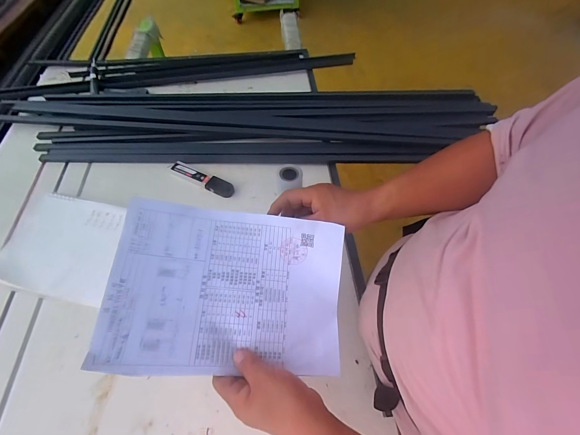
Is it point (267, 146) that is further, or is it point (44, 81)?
point (44, 81)

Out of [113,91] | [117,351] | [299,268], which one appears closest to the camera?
[117,351]

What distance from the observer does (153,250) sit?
377mm

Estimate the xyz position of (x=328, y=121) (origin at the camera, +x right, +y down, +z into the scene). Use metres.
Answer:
(0.094, -0.233, 0.705)

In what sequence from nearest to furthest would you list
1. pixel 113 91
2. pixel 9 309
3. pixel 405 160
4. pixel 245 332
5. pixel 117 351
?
pixel 117 351
pixel 245 332
pixel 9 309
pixel 405 160
pixel 113 91

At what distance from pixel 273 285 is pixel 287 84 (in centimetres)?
65.5

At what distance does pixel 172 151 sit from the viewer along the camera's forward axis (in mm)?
674

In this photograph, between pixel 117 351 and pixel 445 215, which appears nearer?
pixel 117 351

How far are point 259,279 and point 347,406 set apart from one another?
0.737 ft

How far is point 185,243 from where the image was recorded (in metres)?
0.393

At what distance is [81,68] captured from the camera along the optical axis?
32.70 inches

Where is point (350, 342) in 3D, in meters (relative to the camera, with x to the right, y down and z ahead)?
(0.097, 0.202, 0.467)

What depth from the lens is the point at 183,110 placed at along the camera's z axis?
2.398ft

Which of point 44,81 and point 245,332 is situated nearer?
point 245,332

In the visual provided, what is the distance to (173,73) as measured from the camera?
0.838 metres

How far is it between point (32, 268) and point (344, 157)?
641 millimetres

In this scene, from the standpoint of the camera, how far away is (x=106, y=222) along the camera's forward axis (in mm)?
564

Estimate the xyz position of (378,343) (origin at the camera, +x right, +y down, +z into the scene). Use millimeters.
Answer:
(116, 165, 378)

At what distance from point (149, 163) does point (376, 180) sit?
52.5 centimetres

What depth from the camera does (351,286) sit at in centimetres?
51.8

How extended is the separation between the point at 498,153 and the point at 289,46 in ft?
2.959

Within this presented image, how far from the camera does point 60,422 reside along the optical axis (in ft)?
1.352

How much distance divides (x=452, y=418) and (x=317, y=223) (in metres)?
0.249
